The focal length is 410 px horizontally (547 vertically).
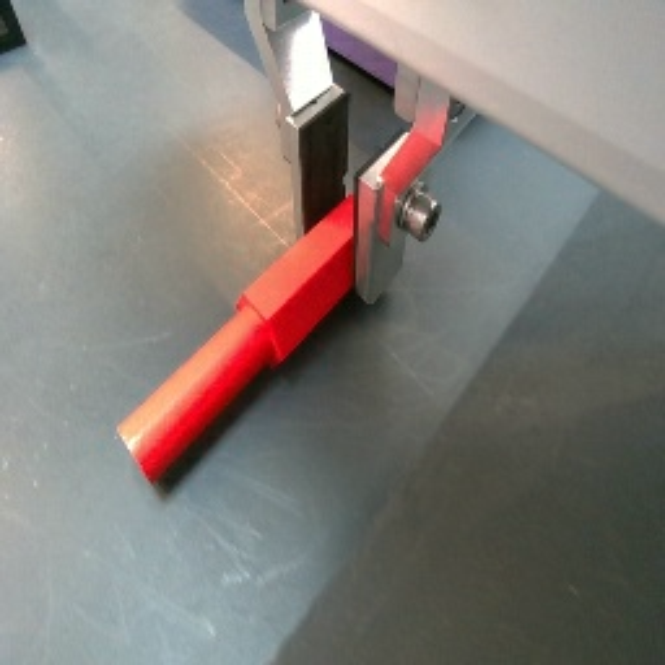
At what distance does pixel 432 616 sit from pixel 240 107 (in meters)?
0.187

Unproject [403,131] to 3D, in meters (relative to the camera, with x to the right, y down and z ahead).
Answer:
(0.024, -0.046, 0.123)

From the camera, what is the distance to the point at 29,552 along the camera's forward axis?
107mm

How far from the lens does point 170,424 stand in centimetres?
12.0

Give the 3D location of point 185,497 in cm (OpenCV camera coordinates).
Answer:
(-4.0, 3.5, 11.4)

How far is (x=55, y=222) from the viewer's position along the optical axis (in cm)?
16.4

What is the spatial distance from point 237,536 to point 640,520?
0.377 feet

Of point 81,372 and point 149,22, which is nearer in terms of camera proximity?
point 81,372

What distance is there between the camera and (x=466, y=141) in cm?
19.7

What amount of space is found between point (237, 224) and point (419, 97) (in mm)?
82

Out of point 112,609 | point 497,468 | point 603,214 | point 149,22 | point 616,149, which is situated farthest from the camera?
point 149,22

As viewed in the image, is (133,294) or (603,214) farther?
(603,214)

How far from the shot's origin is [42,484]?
115 mm

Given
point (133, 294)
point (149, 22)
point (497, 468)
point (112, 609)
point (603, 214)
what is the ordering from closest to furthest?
point (112, 609)
point (497, 468)
point (133, 294)
point (603, 214)
point (149, 22)

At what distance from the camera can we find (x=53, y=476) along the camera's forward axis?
0.381 feet

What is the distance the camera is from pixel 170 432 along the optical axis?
0.392 feet

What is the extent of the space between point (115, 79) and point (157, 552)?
192mm

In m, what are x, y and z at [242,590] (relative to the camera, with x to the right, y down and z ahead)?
(-0.021, 0.050, 0.104)

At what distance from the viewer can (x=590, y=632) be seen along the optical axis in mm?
103

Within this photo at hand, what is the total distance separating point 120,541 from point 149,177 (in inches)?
4.67

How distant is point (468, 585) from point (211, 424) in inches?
3.18

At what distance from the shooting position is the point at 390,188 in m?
0.120

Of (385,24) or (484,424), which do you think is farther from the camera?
(484,424)
